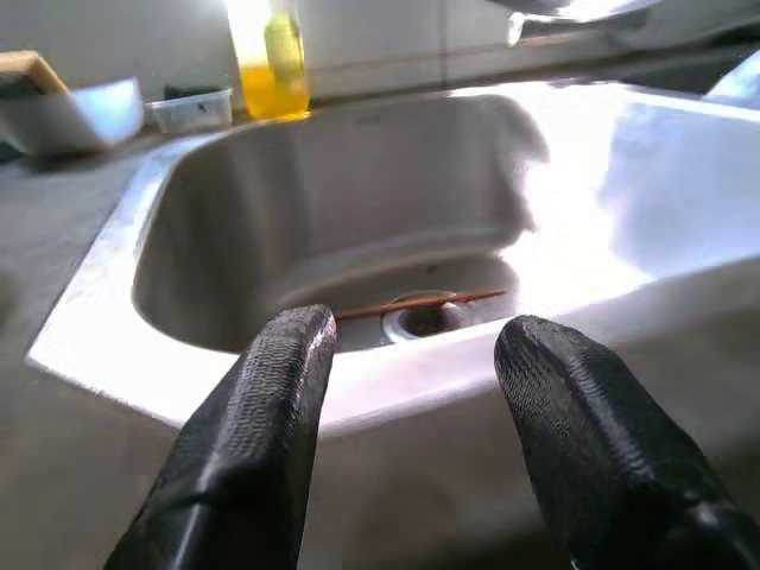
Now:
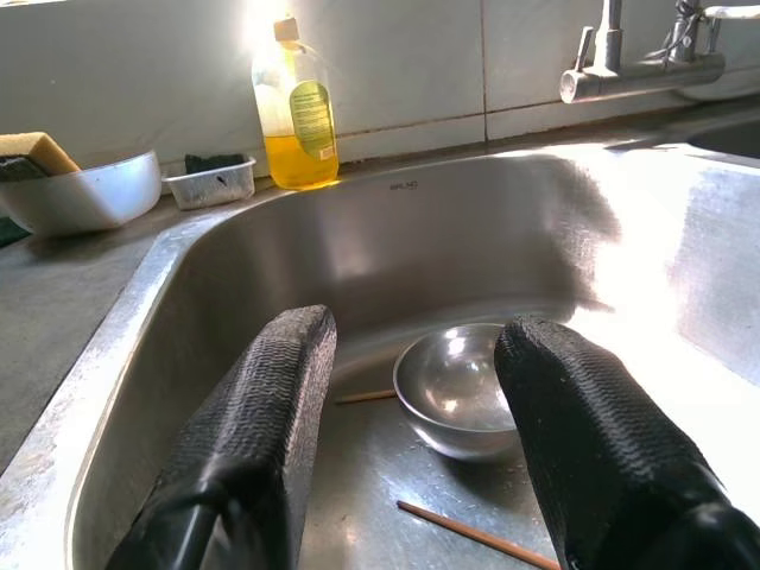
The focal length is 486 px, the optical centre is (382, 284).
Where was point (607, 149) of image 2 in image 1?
[550, 88]
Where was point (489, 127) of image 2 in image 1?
[447, 67]
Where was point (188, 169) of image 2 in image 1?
[167, 98]
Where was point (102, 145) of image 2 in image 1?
[81, 72]
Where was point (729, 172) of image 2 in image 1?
[645, 106]
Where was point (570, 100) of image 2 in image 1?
[515, 41]
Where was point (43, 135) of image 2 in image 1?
[35, 56]
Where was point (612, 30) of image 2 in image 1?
out of view
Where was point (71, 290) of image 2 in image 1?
[80, 193]
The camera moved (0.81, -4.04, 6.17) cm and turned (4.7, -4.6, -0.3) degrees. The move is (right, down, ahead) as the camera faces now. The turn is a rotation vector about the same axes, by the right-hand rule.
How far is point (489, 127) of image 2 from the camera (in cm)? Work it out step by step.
Same point in image 1: (447, 67)
Lens distortion: small
Without the rotation = (447, 67) rotated by (-4.7, 4.6, 0.3) degrees = (485, 111)
Shift in y = 111 − 127 = -16 px
Pixels from centre = 111 − 284 = -173 px
Depth = (focal length × move down − pixels from centre × move ahead) ÷ shift = (486 × (-4.04) − (-173) × 6.17) ÷ (-16) = (-1963.44 − (-1067.41)) ÷ (-16) = -896.03 ÷ (-16) = 56.0 cm
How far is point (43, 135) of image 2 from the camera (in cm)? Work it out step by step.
Same point in image 1: (35, 56)
Lens distortion: small
Without the rotation = (35, 56) rotated by (-4.7, 4.6, 0.3) degrees = (102, 111)
Shift in x = 102 − 43 = 59 px
Pixels from centre = 102 − 382 = -280 px
Depth = (focal length × move right − pixels from centre × move ahead) ÷ shift = (486 × 0.81 − (-280) × 6.17) ÷ 59 = (393.66 − (-1727.6)) ÷ 59 = 2121.26 ÷ 59 = 36.0 cm
